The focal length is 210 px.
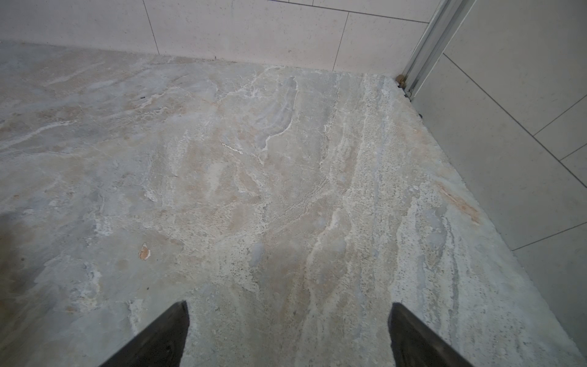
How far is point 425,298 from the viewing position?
171 mm

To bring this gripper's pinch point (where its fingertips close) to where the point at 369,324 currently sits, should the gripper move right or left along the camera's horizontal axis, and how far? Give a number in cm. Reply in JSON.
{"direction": "right", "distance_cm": 6.7}

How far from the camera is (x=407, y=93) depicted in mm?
414

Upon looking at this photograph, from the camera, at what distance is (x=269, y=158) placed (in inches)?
9.23

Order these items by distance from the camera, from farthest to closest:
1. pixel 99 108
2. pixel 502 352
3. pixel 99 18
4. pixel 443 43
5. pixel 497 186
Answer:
pixel 443 43, pixel 99 18, pixel 497 186, pixel 99 108, pixel 502 352

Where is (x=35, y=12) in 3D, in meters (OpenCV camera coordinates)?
(-0.362, -0.256, 0.304)

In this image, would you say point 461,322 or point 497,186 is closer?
point 461,322

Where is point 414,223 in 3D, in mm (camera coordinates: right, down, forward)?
(135, 25, 211)

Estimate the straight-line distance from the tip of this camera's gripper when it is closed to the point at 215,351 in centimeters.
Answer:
7.4

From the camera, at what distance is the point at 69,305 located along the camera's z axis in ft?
0.45

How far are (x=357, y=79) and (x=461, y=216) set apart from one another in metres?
0.26

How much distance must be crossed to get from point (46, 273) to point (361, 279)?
0.24 metres

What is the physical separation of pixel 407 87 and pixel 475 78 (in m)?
0.12

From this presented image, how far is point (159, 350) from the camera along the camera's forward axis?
0.07m

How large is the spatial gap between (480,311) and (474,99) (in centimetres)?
28.8

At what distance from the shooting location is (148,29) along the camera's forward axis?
33.0 centimetres

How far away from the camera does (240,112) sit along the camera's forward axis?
272 millimetres

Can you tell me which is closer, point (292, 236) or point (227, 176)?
point (292, 236)

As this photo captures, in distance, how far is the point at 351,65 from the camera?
394 mm

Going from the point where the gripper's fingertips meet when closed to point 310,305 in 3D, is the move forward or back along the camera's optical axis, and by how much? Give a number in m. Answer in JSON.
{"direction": "forward", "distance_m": 0.063}

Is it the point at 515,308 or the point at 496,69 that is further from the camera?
the point at 496,69

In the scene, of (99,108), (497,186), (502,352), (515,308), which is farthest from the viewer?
(497,186)

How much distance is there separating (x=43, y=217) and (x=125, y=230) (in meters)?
0.07

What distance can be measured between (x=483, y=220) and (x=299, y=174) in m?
0.21

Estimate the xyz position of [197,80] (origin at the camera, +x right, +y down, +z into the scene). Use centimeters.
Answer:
(-12.5, -16.0, 30.0)

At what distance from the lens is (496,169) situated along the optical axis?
0.28 metres

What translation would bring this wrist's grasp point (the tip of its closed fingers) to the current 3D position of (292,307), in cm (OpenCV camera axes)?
(0.8, 2.7, 6.1)
